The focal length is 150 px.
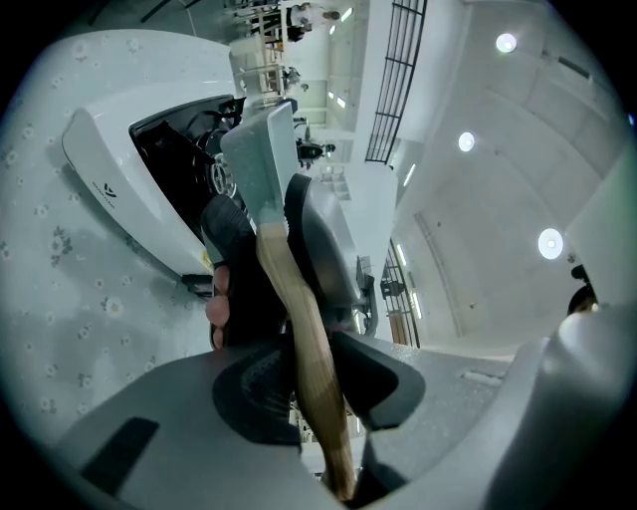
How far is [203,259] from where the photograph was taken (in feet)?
0.499

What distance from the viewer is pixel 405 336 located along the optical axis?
353.2cm

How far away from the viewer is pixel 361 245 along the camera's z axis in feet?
8.679

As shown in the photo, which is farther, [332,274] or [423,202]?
[423,202]

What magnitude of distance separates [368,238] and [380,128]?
3463 mm

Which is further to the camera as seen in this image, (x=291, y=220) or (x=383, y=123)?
(x=383, y=123)

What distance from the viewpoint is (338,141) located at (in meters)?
3.608

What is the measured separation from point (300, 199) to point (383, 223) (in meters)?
3.289

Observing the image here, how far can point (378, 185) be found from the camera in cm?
362.7

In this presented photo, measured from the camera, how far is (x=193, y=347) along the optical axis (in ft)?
0.603

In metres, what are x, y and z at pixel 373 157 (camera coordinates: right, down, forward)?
(1.800, -3.109, 4.161)

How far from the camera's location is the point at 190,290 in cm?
19.1

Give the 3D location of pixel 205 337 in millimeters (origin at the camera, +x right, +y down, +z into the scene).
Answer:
(-208, 153, 223)

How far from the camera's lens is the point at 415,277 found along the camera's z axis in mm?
5245

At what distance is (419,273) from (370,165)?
425.9 centimetres

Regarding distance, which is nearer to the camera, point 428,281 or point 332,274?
point 332,274

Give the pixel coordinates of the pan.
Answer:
(261, 149)

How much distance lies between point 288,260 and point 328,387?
0.078 meters
